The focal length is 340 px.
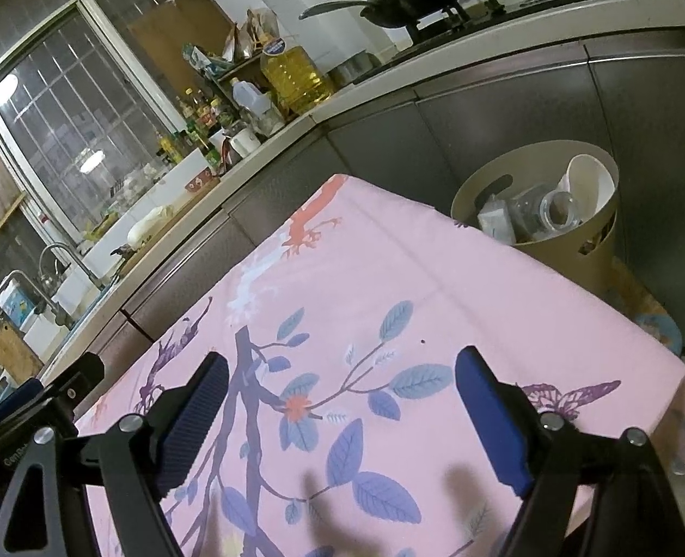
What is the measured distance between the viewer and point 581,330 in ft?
0.54

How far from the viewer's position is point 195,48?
0.94 m

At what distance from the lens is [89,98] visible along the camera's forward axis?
1.05 meters

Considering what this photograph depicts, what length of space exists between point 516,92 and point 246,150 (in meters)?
0.86

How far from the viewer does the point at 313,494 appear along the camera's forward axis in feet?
0.64

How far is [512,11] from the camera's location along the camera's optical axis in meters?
0.39

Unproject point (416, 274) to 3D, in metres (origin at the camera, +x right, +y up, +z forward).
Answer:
(0.065, 0.003, 0.290)

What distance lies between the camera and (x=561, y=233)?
246mm

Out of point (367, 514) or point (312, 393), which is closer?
point (367, 514)

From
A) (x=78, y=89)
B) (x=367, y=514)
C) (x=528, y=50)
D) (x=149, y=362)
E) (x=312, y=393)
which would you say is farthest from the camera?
(x=78, y=89)

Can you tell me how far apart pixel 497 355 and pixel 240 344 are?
29.1 cm

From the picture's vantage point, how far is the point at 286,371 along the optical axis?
11.79 inches

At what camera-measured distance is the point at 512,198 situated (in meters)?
0.41

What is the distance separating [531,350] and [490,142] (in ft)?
1.59

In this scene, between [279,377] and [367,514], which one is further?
[279,377]

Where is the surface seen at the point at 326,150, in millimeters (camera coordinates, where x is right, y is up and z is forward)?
(-46, 370, 921)

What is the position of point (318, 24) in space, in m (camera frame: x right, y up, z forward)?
(-0.094, 0.994, 1.041)

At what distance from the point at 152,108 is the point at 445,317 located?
58.12 inches

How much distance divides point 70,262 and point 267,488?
134.8 cm

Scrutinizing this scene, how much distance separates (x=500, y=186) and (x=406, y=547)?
43.3 centimetres

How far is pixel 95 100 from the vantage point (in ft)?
3.52

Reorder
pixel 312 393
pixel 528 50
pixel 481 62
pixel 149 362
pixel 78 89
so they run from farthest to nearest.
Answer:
pixel 78 89, pixel 149 362, pixel 481 62, pixel 528 50, pixel 312 393

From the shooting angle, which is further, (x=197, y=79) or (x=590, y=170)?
(x=197, y=79)
